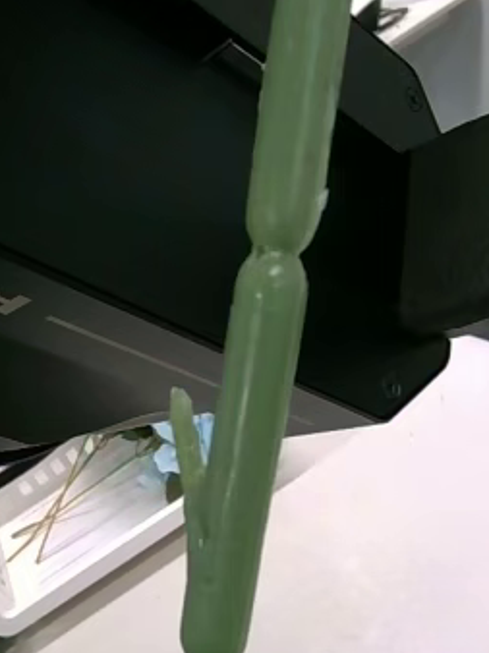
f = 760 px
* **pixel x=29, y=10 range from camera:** 88 mm
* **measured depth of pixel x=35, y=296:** 89 mm
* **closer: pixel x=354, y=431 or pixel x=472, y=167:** pixel x=472, y=167
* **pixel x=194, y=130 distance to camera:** 100 mm
